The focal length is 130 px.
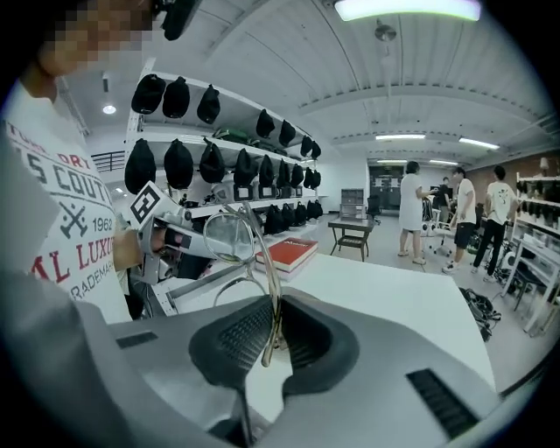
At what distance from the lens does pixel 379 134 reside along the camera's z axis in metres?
2.77

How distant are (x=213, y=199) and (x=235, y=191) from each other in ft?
0.84

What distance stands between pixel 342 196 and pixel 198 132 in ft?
16.05

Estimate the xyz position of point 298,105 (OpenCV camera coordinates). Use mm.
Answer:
(355, -2384, 2000)

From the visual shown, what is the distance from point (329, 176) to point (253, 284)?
5226 mm

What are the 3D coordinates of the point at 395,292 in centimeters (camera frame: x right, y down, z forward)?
(37.0, 20.6, 31.8)

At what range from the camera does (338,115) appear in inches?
90.64

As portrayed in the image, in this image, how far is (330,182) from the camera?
15.676 feet

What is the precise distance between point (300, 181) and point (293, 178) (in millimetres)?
90

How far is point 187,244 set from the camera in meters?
0.17

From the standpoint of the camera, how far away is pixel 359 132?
9.685 ft

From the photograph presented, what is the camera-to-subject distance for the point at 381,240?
259.9cm

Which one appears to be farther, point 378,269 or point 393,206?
point 393,206

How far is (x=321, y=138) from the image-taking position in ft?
11.05

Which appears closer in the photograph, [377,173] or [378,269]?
[378,269]

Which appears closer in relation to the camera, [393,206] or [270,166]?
[270,166]

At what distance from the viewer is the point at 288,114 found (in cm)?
221.3
